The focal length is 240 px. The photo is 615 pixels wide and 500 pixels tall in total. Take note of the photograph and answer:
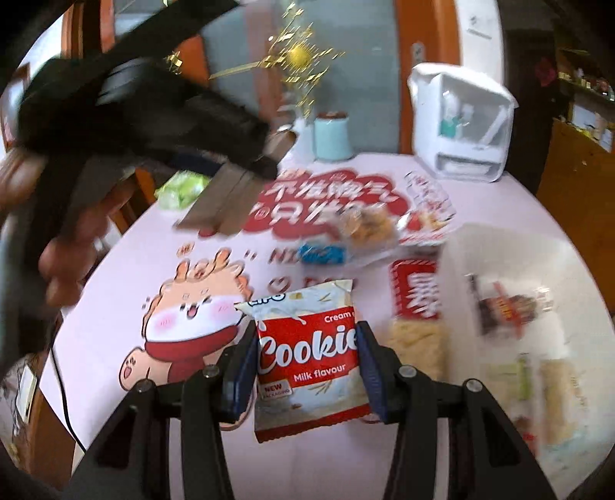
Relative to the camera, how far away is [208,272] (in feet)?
1.168

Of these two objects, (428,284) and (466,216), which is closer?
(428,284)

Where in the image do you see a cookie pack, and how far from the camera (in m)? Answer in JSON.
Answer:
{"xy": [309, 362], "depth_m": 0.107}

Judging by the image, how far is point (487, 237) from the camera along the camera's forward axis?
0.241 meters

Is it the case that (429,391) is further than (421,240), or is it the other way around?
(421,240)

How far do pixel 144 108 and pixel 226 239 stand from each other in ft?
1.169

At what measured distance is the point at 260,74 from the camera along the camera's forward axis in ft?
1.805

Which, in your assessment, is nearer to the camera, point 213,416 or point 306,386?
point 213,416

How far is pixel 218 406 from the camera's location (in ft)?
0.212

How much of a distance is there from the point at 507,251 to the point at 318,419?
1.061 feet

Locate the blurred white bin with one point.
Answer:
(511, 246)

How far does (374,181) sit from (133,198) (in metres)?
1.347

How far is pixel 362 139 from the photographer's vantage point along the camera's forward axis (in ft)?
2.229

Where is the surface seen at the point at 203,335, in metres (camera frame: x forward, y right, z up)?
(0.273, -0.135, -0.090)

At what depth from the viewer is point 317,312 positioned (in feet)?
0.388

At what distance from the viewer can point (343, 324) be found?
0.116m

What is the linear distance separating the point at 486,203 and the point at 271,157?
541 mm

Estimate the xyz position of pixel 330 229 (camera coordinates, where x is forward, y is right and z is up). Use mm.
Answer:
(401, 39, 62)

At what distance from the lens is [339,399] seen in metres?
0.102
